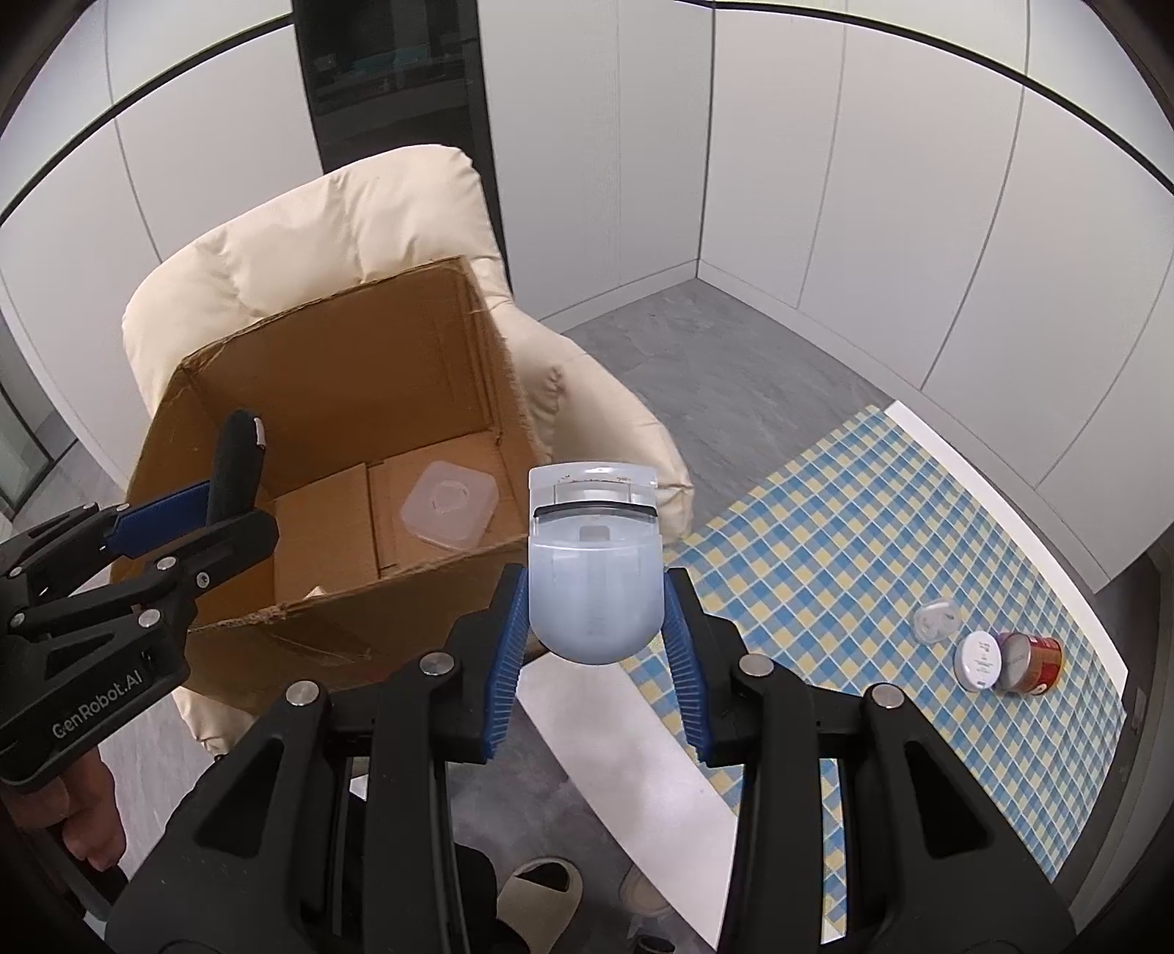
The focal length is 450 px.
grip width for the pale blue eyelash-curler case: 3.6 cm
object length the pale blue eyelash-curler case: 5.7 cm
farther of the puff and the blue-and-yellow checked table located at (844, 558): the blue-and-yellow checked table
